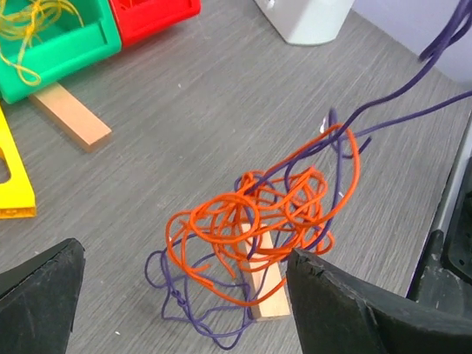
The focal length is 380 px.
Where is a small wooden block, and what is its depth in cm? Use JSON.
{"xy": [57, 103], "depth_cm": 31.0}
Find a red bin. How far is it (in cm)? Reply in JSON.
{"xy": [144, 16], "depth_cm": 35.6}
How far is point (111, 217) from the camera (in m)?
0.288
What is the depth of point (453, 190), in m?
0.428
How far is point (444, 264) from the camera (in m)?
0.362
